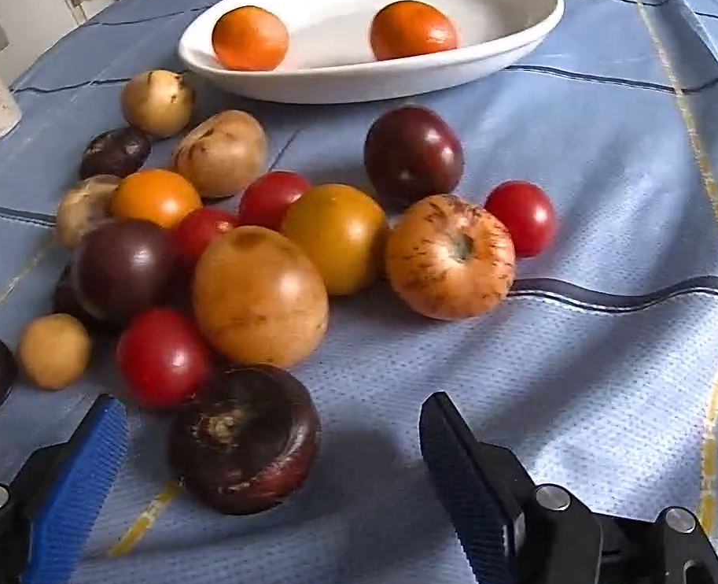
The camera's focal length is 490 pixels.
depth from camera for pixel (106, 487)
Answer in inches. I'd estimate 3.6in.
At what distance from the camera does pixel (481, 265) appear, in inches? That's 5.6in.
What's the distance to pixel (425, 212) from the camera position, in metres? It's about 0.145m away.
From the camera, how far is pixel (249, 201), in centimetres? About 17.8cm.
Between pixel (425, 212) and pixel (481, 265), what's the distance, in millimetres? I'd say 23mm.
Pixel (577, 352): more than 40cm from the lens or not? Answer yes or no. No.
